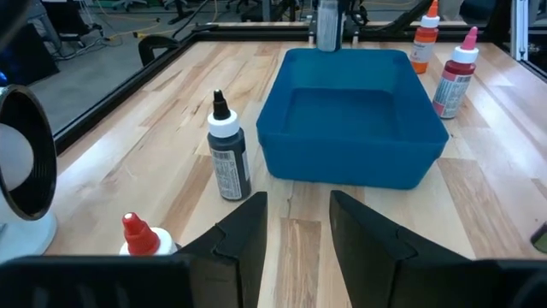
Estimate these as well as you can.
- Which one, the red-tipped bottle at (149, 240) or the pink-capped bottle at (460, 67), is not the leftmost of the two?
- the pink-capped bottle
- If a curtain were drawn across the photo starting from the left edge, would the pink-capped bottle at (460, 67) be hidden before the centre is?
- no
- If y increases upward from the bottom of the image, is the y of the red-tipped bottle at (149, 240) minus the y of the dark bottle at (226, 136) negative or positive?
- negative
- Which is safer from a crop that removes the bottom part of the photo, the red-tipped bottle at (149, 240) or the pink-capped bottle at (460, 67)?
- the pink-capped bottle
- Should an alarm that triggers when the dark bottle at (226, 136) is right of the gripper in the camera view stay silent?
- yes
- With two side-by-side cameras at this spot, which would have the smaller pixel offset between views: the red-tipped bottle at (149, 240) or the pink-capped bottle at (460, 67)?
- the pink-capped bottle
